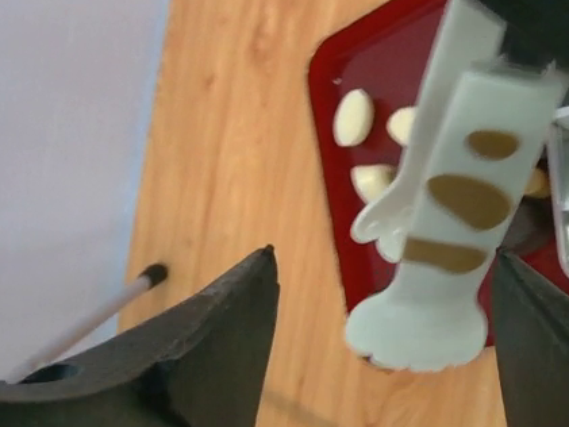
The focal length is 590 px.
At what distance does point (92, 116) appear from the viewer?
1.962 ft

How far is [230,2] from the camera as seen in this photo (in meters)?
0.546

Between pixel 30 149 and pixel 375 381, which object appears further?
pixel 30 149

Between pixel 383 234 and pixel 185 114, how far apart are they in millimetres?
408

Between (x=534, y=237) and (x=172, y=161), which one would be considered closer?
(x=534, y=237)

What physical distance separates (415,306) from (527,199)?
18.6cm

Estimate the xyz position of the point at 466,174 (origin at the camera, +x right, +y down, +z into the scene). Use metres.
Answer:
(0.041, -0.009, 0.125)

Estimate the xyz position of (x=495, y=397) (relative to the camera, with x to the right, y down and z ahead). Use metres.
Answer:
(0.125, 0.110, 0.335)

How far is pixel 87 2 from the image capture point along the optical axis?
1.881 ft

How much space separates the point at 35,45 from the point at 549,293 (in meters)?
0.545

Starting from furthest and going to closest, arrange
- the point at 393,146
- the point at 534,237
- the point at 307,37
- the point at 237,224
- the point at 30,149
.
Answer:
1. the point at 30,149
2. the point at 237,224
3. the point at 307,37
4. the point at 393,146
5. the point at 534,237

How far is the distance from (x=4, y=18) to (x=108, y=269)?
253 mm

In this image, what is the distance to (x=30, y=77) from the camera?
555 mm

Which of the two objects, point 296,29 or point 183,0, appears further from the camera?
point 183,0

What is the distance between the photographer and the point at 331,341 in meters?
0.431

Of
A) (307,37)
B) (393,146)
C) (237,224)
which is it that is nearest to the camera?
(393,146)

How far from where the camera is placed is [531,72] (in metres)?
0.106

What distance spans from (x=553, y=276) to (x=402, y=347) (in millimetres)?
178

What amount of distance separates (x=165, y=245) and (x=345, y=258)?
0.237m

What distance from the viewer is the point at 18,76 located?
0.549 meters

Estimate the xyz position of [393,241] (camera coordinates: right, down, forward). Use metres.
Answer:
(0.040, 0.010, 0.207)

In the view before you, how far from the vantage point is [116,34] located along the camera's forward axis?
1.957 feet

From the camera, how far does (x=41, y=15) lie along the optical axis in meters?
0.551
